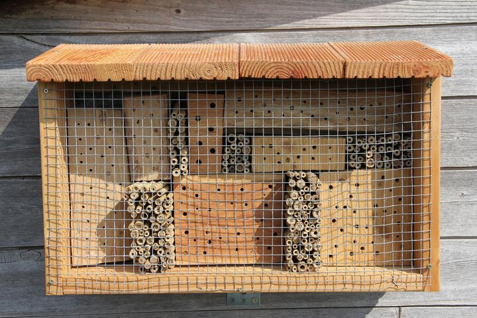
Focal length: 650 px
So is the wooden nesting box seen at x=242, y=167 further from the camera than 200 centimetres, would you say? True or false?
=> False.
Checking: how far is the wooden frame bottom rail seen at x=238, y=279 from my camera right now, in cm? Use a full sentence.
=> In this image, the depth of the wooden frame bottom rail seen at x=238, y=279 is roughly 90.6 centimetres.
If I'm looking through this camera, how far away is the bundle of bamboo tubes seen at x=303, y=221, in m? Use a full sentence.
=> In this image, the depth of the bundle of bamboo tubes seen at x=303, y=221 is roughly 0.905 metres.
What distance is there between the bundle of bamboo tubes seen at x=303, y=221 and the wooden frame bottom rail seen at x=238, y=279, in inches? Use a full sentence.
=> Measured point to point, the bundle of bamboo tubes seen at x=303, y=221 and the wooden frame bottom rail seen at x=238, y=279 are 4.7 inches apart.
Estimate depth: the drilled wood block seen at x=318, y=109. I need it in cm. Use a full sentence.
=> The drilled wood block seen at x=318, y=109 lies at roughly 91.7 centimetres from the camera.
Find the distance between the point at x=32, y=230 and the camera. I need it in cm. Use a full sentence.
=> The point at x=32, y=230 has a depth from the camera of 105.6 centimetres.
